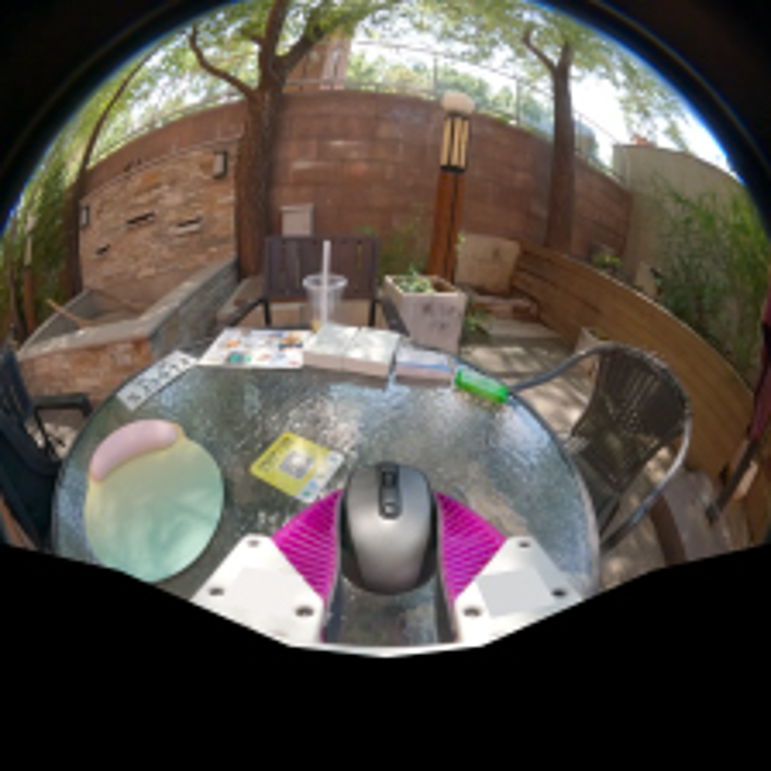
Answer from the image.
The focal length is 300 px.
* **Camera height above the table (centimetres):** 27.7
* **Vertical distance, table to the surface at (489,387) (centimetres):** 1.7
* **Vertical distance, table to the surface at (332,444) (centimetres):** 0.0
